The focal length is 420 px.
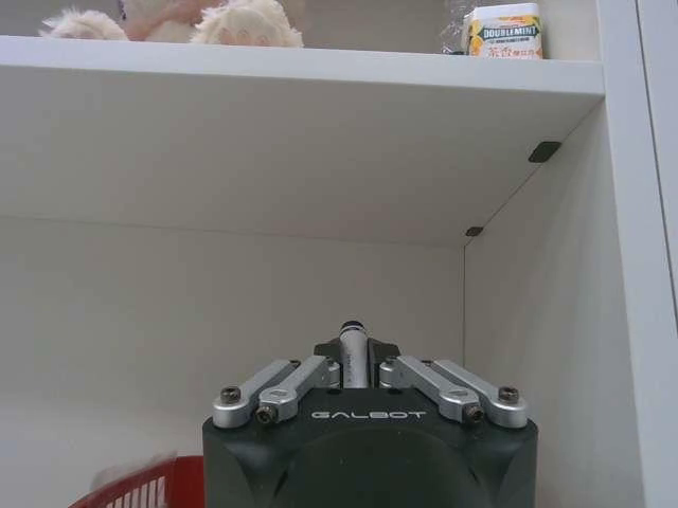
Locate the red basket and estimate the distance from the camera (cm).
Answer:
(138,486), 29.1 cm

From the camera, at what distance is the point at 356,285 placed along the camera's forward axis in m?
0.407

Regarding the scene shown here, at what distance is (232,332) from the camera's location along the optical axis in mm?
398

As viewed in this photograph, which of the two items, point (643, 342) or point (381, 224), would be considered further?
point (381, 224)

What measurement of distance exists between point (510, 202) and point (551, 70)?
12.0 cm

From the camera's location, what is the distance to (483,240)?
35.4 centimetres

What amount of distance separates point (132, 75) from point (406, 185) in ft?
0.581

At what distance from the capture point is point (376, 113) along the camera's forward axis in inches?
8.38

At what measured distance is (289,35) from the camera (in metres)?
0.247

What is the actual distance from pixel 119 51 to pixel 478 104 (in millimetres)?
175

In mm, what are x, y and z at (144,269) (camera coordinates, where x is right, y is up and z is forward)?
(-191, -12, 418)

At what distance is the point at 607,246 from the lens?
17.4 cm

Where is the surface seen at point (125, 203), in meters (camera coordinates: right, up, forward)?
(-0.185, 0.048, 0.368)

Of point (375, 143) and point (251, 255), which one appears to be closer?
point (375, 143)

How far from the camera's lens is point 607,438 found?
164 mm

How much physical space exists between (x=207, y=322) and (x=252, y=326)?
0.147 feet

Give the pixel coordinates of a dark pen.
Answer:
[354, 346]

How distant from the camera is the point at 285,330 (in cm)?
39.7
